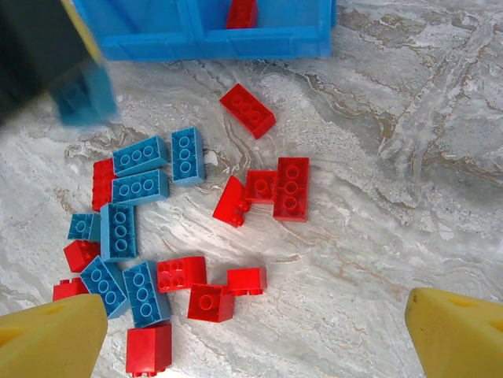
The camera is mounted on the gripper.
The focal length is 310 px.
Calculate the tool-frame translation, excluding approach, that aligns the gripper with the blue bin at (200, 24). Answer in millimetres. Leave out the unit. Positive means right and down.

(-58, -93)

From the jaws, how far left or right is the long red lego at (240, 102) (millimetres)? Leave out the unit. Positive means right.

-14

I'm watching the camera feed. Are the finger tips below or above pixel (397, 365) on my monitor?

above

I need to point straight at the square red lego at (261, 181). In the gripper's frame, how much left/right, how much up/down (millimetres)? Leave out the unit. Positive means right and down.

(9, 57)

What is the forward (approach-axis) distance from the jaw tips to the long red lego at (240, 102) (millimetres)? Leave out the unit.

293

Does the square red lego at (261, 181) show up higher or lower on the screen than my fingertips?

higher

